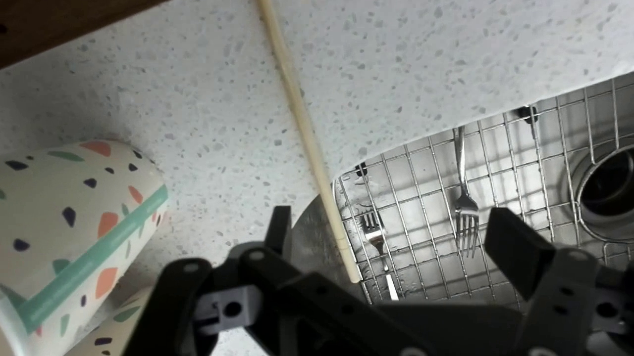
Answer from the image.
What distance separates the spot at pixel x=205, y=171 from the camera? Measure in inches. 7.5 inches
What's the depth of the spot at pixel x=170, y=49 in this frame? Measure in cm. 17.2 centimeters
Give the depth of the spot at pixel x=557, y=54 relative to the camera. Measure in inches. 6.4 inches
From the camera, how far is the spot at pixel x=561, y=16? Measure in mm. 158 millimeters
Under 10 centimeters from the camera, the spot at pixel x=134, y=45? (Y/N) N
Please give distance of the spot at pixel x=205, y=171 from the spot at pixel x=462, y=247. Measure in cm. 35.2 centimeters
